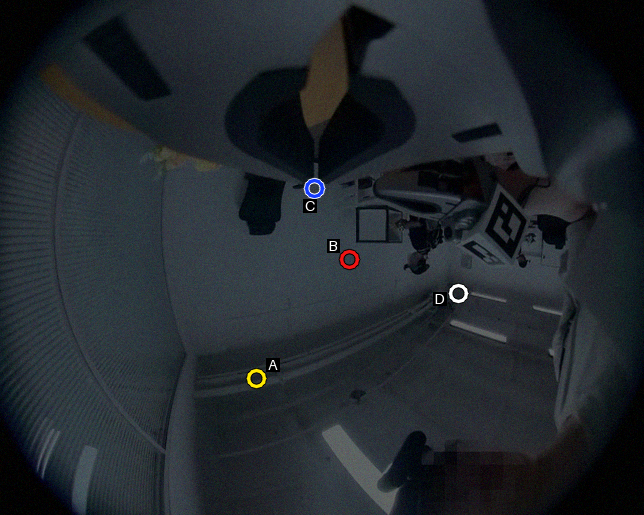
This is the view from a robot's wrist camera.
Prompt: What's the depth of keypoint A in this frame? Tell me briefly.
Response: That's 1.48 metres.

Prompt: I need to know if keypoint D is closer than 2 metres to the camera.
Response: nope

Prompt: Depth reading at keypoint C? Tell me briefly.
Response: I'd estimate 2.06 metres.

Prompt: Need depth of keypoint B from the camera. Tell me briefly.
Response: Maybe 2.49 metres.

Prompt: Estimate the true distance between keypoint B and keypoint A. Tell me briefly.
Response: Estimated: 2.16 metres.

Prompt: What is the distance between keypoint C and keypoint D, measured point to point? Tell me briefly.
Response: About 6.18 metres apart.

